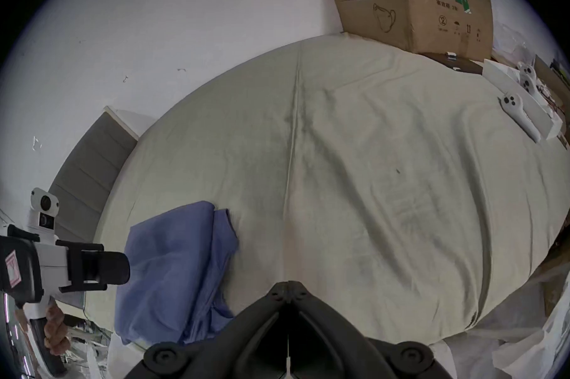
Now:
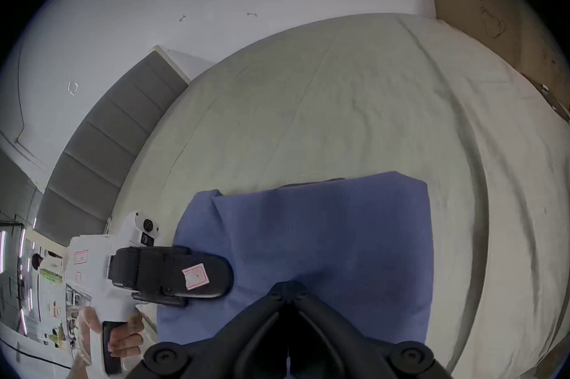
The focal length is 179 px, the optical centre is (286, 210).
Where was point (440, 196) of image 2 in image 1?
[259, 204]
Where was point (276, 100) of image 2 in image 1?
[185, 159]
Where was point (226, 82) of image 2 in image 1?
[161, 142]
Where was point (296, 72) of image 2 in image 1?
[201, 130]
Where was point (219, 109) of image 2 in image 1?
[155, 169]
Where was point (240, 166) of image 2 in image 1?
[163, 213]
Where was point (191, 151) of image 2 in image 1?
[138, 205]
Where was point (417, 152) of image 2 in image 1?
[251, 177]
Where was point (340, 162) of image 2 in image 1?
[207, 199]
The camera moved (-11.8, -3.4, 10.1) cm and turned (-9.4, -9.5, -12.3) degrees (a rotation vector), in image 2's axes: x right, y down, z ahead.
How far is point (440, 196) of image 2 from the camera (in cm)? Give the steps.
Match in image 1: (259, 204)
Lens distortion: too large to triangulate
Depth by eye ≈ 11.1 cm
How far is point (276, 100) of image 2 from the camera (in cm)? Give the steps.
Match in image 1: (185, 159)
Lens distortion: too large to triangulate
Depth by eye ≈ 25.6 cm
